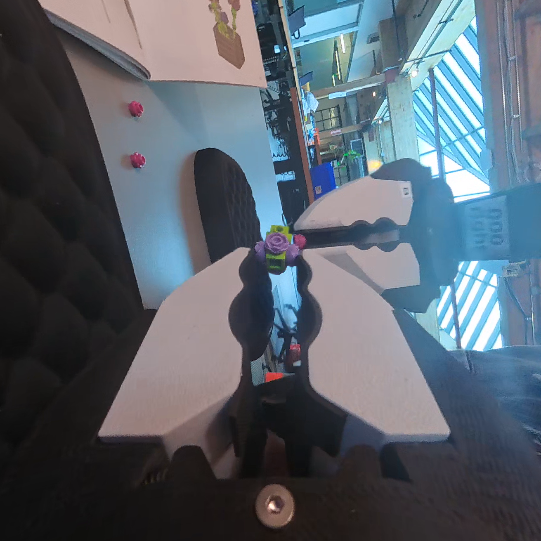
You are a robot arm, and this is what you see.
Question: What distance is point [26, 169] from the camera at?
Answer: Looks like 7.9 cm.

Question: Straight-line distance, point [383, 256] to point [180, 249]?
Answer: Close to 11.7 cm.

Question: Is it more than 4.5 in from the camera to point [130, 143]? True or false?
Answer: true

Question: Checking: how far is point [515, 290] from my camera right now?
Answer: It's 386.3 cm away.

